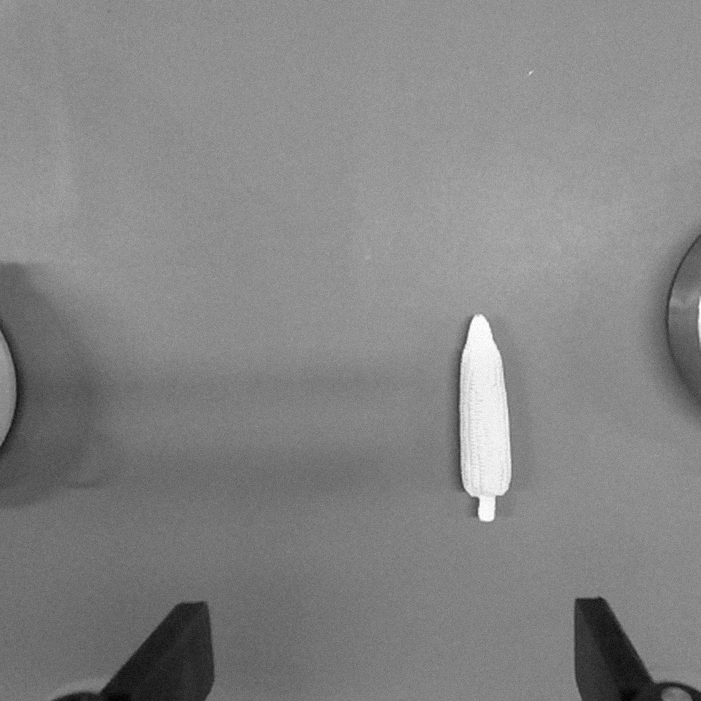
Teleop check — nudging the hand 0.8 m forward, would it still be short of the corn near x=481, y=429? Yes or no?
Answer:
No
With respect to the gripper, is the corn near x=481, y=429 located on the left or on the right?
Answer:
Right
